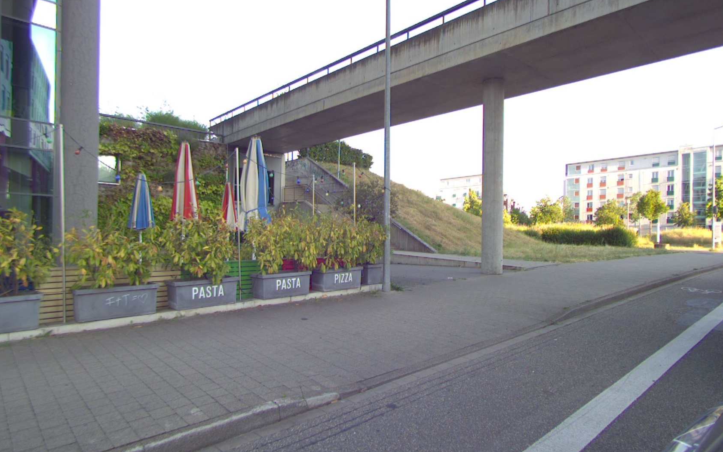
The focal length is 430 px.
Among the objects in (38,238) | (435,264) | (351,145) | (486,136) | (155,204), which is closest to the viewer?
(38,238)

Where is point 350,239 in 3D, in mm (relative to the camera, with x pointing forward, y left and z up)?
(8568, 229, -266)

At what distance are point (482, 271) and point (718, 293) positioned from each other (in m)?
5.27

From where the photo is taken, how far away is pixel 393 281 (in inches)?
414

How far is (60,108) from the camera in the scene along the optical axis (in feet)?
23.4

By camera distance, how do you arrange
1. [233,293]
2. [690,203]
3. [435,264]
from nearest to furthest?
[233,293], [435,264], [690,203]

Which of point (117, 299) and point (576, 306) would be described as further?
point (576, 306)

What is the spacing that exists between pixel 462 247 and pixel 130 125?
18.1 meters

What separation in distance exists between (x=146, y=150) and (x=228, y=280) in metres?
14.5

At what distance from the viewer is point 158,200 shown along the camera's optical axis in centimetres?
1893

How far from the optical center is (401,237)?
21.6 m

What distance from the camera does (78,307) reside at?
5.44 meters

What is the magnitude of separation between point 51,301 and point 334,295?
4458 millimetres

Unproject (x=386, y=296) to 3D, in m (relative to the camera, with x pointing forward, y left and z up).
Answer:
(8.20, -0.48, -1.31)

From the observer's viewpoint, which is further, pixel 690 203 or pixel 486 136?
pixel 690 203

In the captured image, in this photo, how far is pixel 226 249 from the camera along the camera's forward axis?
667cm

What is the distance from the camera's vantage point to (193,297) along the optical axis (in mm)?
6375

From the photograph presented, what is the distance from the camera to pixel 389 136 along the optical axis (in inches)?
354

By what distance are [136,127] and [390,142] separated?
1811 centimetres

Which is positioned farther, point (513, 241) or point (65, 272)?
point (513, 241)

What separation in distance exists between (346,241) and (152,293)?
357 centimetres

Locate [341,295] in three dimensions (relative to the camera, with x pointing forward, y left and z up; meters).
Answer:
(8.15, 0.38, -1.28)

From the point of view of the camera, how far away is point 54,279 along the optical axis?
5586 mm
